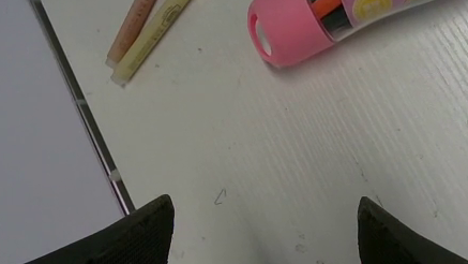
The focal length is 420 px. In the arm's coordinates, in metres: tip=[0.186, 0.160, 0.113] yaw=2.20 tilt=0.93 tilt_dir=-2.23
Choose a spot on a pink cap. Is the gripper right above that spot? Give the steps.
Pink cap: pixel (287, 34)
Where the gripper would land: (333, 187)
Error right in the picture ≈ -0.015 m
Error up in the picture ≈ 0.080 m
Picture right, in the arm's axes = (cos(yaw), sin(yaw)) = (cos(2.20), sin(2.20)) = (-0.589, 0.808)
Picture up, in the arm's axes = (-sin(yaw), cos(yaw)) = (-0.808, -0.589)
Move = error right × picture right + error up × picture up = -0.015 × (-0.589, 0.808) + 0.080 × (-0.808, -0.589) = (-0.056, -0.059) m
New position = tip + move = (0.186, 0.160) + (-0.056, -0.059) = (0.130, 0.101) m
Distance to move = √((-0.056)² + (-0.059)²) = 0.081 m
Lined up (within 0.02 m)? 0.081 ≥ 0.02, so no
